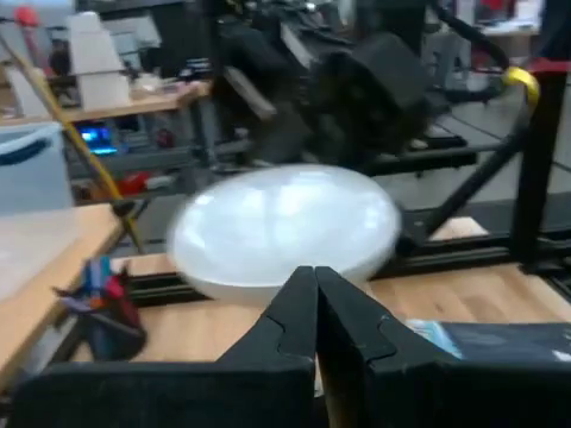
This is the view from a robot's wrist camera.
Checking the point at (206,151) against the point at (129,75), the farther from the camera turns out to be the point at (206,151).
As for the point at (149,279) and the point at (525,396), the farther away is the point at (149,279).
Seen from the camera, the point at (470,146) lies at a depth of 106 cm.
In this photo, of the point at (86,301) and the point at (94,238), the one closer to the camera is the point at (86,301).
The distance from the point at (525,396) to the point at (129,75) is 250 cm.
